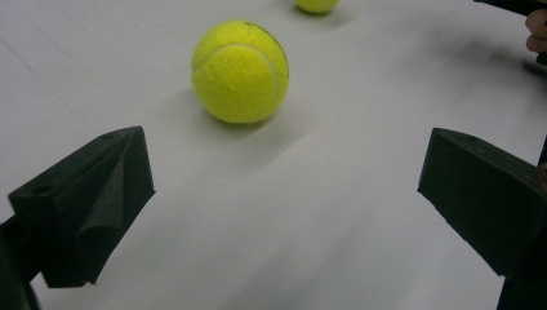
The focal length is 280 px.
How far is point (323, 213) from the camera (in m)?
0.163
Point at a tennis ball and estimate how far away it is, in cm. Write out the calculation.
Pixel: (240, 65)
Edge pixels: (239, 21), (239, 123)
Size in the image = 123 - 21 = 102 px
Actual size: about 6.3 cm
Distance from the camera = focal length * actual size / size in the image = 280 * 6.3 / 102 = 17.3 cm
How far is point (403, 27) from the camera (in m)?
0.346
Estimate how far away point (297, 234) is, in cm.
15.2
